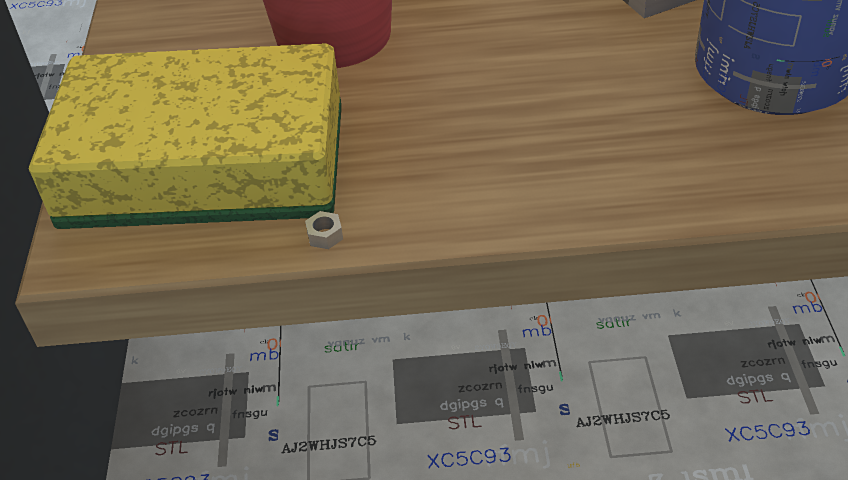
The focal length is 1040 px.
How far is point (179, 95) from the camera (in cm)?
41.4
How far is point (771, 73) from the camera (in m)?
0.418
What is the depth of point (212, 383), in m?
1.416
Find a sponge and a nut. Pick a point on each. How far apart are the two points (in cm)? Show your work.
Sponge: at (191, 137), depth ≈ 39.6 cm
Nut: at (321, 224), depth ≈ 40.3 cm
Difference across the image ≈ 5.9 cm
Depth difference = 40.3 - 39.6 = 0.7 cm
Distance = √(difference across the image² + depth difference²) = √(5.9² + 0.7²) = 5.9 cm
